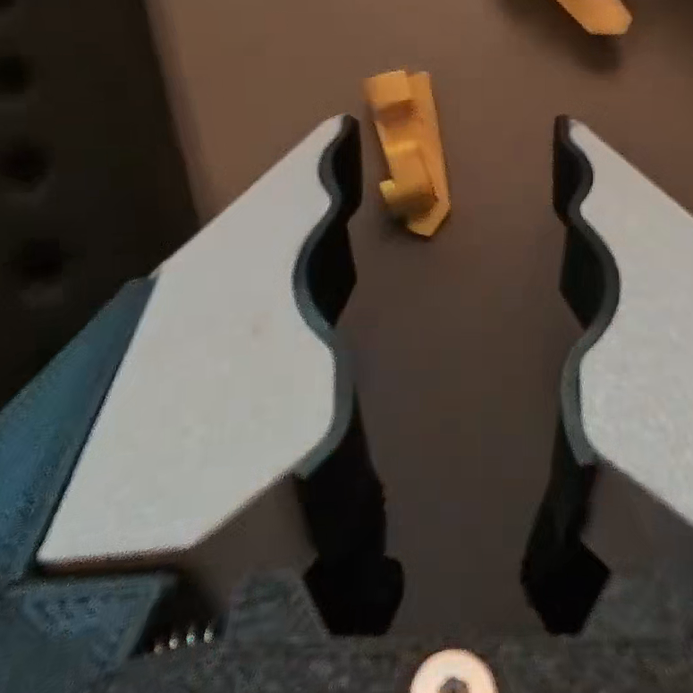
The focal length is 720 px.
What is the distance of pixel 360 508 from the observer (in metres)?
0.154

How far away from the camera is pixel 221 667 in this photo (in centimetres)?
5.9

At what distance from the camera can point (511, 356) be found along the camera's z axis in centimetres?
15.3

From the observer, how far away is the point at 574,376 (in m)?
0.078

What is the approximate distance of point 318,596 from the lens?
0.509 feet
